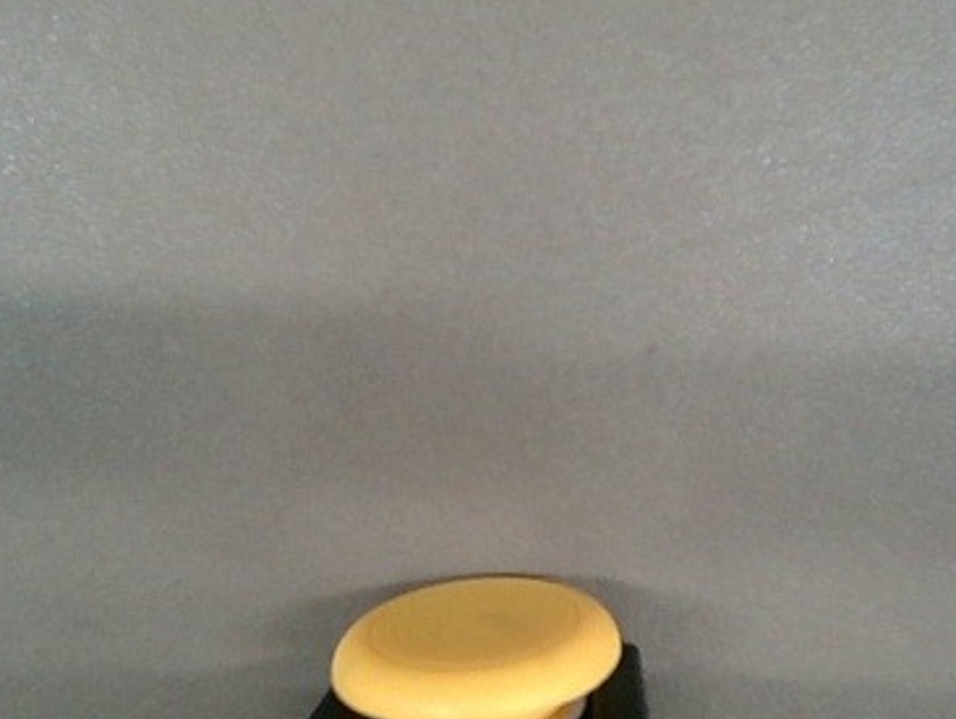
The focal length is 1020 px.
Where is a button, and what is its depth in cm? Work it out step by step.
Location: (479, 665)
Edge pixels: (333, 664), (615, 664)
Apparent size = 615 - 333 = 282 px
Actual size ≈ 3.7 cm
Depth = focal length × actual size / apparent size = 1020 × 3.7 / 282 = 13.4 cm
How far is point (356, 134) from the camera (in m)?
0.147
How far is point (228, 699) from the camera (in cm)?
15.2
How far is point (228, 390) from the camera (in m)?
0.149
